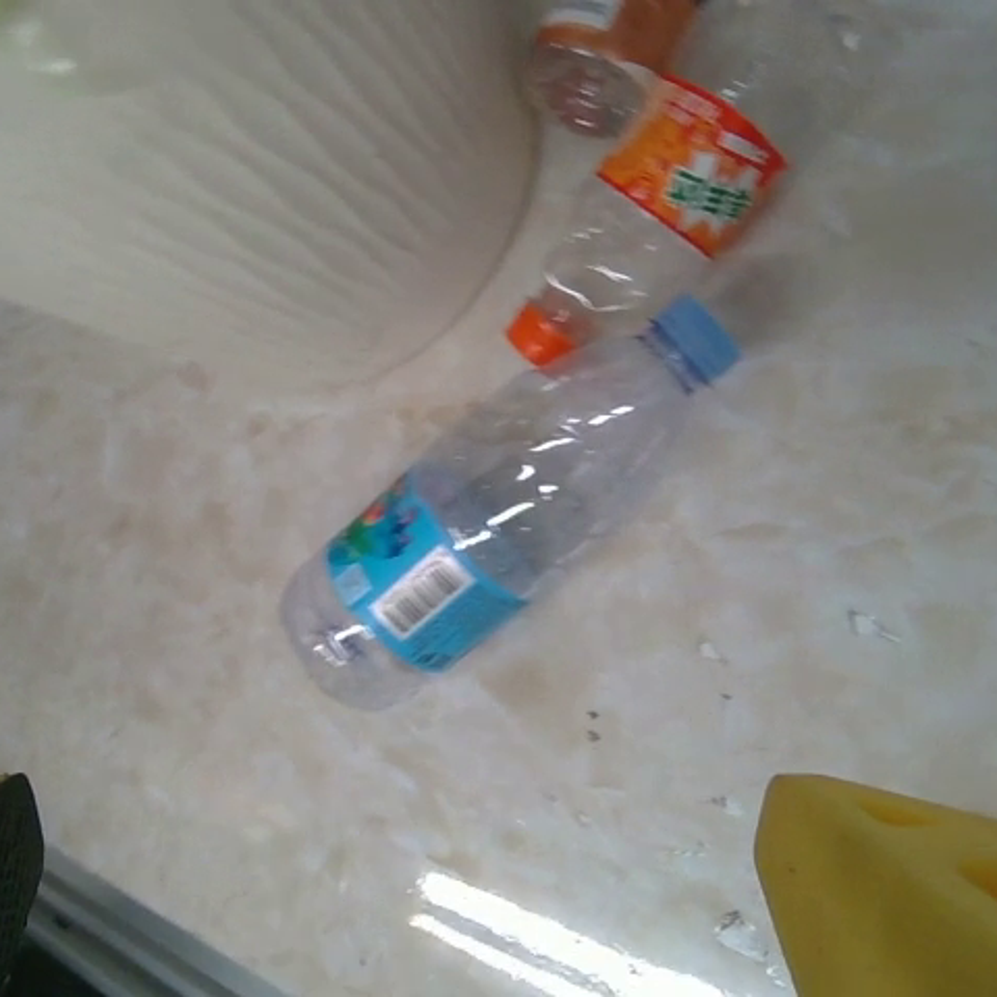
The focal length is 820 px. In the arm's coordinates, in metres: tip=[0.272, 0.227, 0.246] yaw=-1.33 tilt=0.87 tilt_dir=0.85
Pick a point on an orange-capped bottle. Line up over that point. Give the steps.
Orange-capped bottle: pixel (603, 50)
Going straight down, the gripper lands at: (767, 731)
Gap right in the picture: about -0.022 m
Gap up in the picture: about 0.244 m
Picture right, in the arm's axes = (cos(yaw), sin(yaw)) = (cos(-1.33), sin(-1.33)) = (0.238, -0.971)
Picture up, in the arm's axes = (-sin(yaw), cos(yaw)) = (0.971, 0.238)
Move = gap right * picture right + gap up * picture up = -0.022 * (0.238, -0.971) + 0.244 * (0.971, 0.238) = (0.232, 0.079) m
New position = tip + move = (0.272, 0.227) + (0.232, 0.079) = (0.504, 0.306) m
Distance to move = sqrt(0.232^2 + 0.079^2) = 0.245 m
Lined up already (within 0.02 m)? 0.245 >= 0.02, so no
